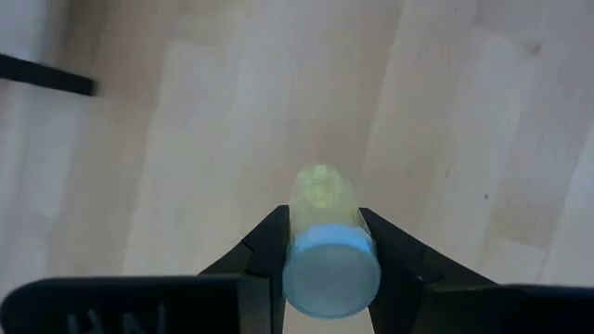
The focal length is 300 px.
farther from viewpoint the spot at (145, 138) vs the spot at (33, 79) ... the spot at (145, 138)
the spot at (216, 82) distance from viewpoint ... 194 millimetres
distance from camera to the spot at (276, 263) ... 66 millimetres
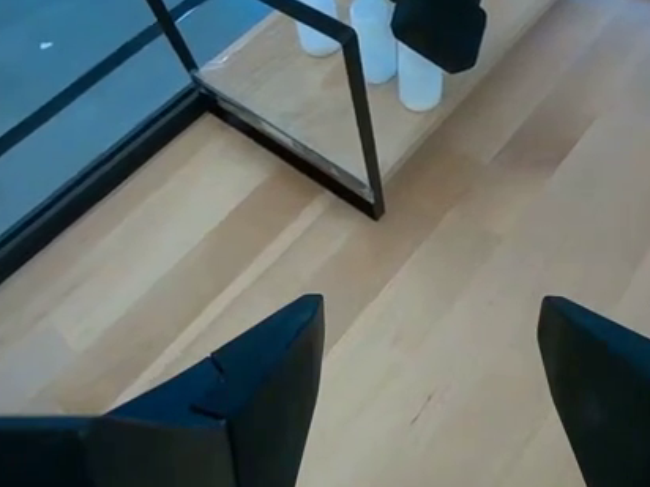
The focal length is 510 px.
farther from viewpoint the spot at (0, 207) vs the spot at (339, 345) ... the spot at (0, 207)
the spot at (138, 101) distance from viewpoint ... 1735 millimetres
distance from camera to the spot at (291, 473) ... 91 millimetres
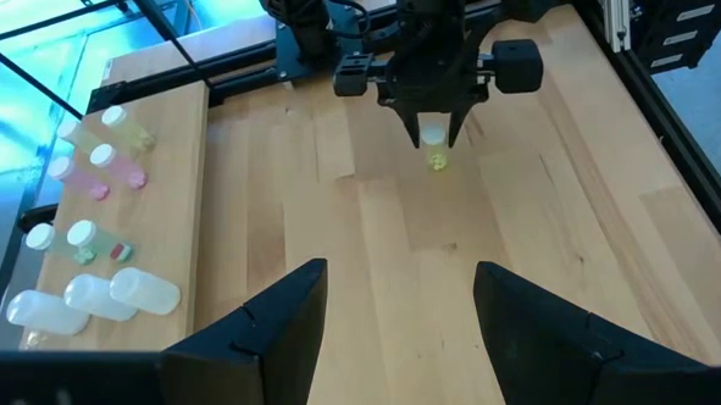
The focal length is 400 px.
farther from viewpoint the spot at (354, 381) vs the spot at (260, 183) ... the spot at (260, 183)
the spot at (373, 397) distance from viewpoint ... 360 millimetres
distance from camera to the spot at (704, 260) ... 350 millimetres
